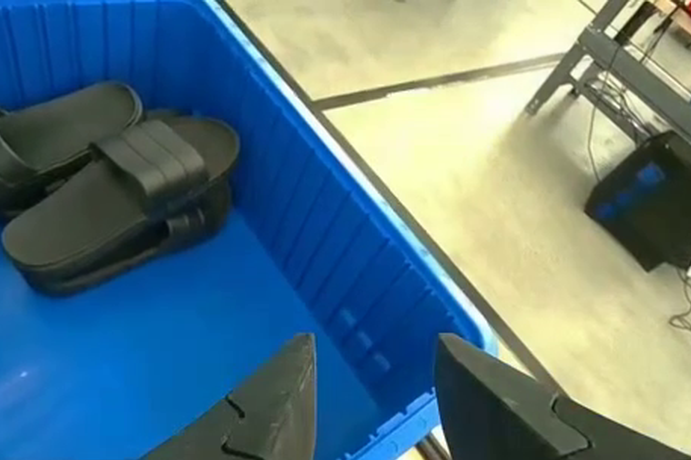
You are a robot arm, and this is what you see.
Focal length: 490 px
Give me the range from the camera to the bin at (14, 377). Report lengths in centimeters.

about 47.2 cm

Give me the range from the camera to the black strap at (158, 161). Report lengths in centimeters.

about 51.2 cm

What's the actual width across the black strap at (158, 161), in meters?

about 0.099 m

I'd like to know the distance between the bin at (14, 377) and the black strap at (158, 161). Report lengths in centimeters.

about 25.4 cm

